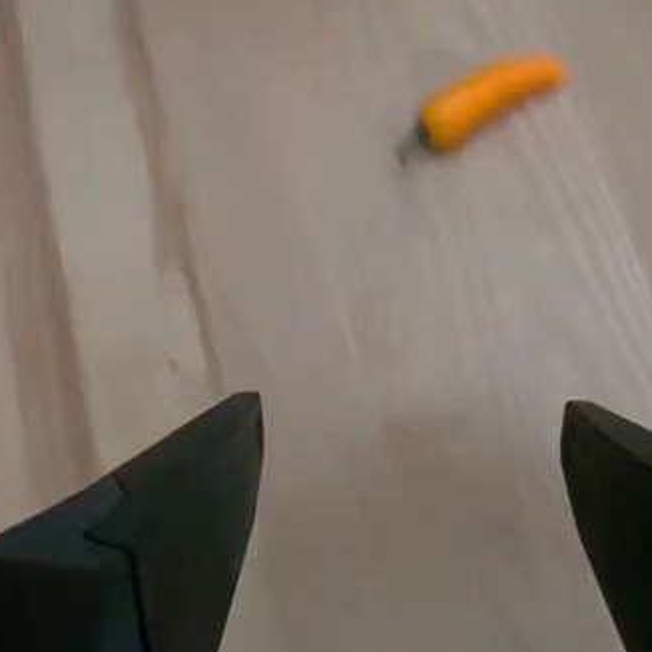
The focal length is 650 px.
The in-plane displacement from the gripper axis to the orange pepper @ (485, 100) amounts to 3 cm to the right and 5 cm up.
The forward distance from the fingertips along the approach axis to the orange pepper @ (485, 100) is 12 cm.
